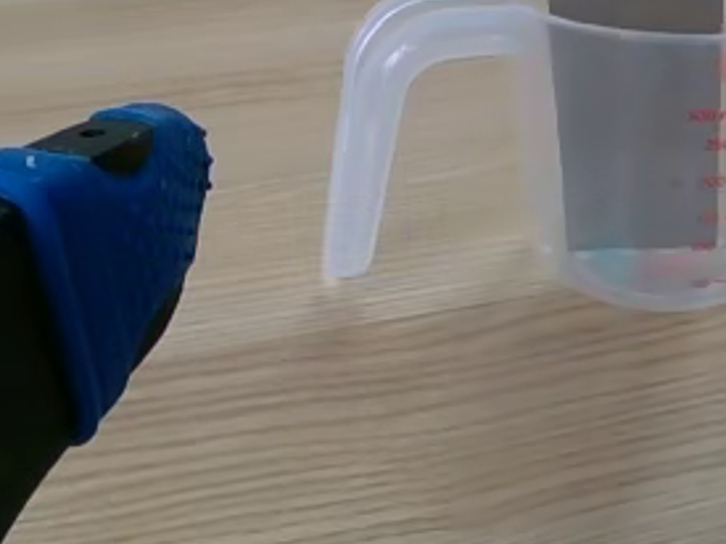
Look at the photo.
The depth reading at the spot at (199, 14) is 511 millimetres.
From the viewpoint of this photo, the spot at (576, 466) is 237 millimetres away.
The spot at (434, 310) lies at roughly 291 millimetres from the camera.
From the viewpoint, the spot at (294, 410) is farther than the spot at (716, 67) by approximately 34 millimetres.
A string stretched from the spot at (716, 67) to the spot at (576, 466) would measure 95 millimetres.
